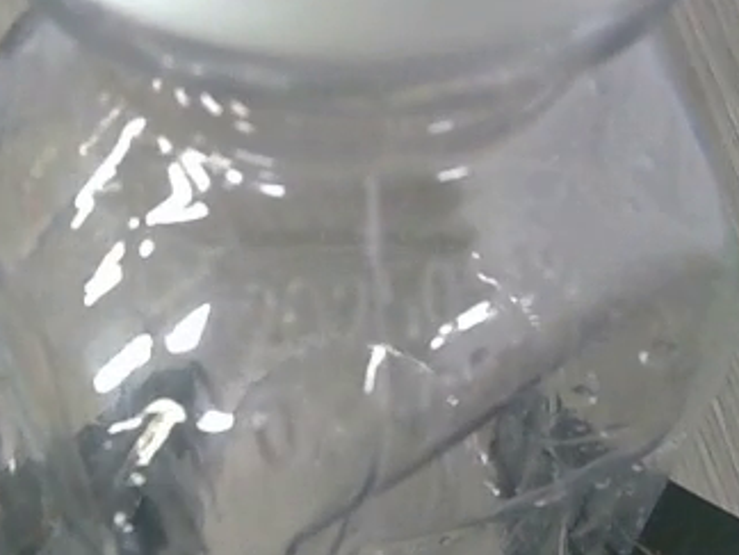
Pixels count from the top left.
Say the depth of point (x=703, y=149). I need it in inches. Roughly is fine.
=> 15 inches.
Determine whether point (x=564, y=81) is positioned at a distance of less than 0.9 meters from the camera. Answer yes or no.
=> Yes.
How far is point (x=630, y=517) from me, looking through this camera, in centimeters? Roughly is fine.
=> 9 centimeters.
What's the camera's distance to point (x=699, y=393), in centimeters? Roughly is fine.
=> 36 centimeters.
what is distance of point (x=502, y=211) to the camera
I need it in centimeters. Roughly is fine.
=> 35 centimeters.
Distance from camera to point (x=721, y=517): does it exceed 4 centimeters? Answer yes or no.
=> Yes.
